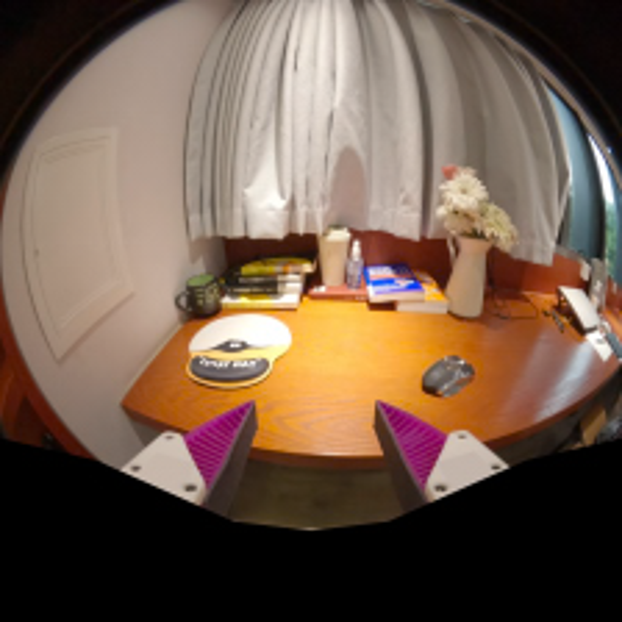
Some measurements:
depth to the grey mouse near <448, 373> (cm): 35.4
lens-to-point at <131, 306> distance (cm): 40.0
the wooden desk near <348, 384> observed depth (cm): 40.0
